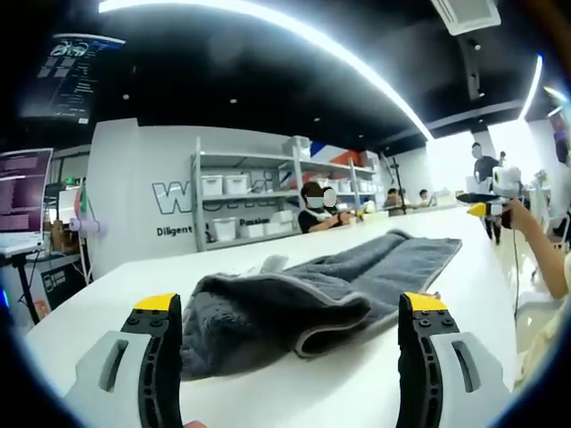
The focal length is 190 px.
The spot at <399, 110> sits 122.5 inches from the camera.
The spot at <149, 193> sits 83.0 inches from the camera.
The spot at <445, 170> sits 164.2 inches from the camera.
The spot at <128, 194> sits 74.0 inches from the camera.
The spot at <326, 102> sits 113.0 inches from the camera.
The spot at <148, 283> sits 14.2 inches from the camera.
